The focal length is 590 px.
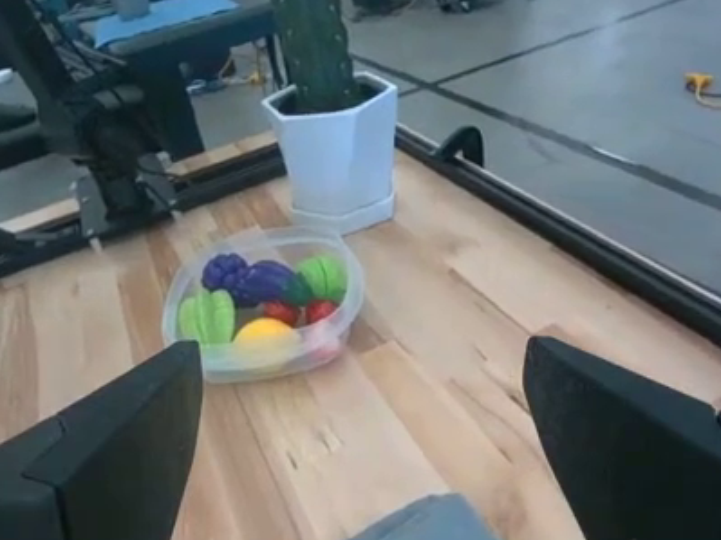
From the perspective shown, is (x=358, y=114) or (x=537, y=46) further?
(x=537, y=46)

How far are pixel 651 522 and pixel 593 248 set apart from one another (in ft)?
1.620

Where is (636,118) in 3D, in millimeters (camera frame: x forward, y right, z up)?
(2714, 1232, 682)

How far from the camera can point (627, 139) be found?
8.386 feet

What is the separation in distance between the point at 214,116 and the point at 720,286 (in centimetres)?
272.4

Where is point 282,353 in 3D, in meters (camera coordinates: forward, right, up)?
(0.446, -0.060, -0.064)

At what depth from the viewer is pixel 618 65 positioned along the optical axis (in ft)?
10.669

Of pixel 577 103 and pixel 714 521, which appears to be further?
pixel 577 103

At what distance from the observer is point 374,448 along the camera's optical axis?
411 mm

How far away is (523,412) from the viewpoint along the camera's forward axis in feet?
1.378

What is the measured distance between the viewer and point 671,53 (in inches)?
128.67

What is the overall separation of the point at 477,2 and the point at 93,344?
16.372 feet

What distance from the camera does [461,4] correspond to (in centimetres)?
459.6

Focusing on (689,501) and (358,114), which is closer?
(689,501)

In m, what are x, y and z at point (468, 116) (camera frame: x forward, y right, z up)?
(3.019, 0.543, 0.782)

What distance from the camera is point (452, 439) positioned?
1.342 feet

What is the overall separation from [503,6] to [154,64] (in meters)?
4.282

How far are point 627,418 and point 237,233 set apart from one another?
0.568 meters

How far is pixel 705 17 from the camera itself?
12.006 ft

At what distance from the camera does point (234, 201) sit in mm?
756

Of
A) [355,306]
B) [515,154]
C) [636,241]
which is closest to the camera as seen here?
[355,306]

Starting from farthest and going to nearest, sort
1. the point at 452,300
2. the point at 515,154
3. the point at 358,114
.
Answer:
the point at 515,154 > the point at 358,114 > the point at 452,300

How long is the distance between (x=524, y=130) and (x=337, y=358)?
252.4 centimetres
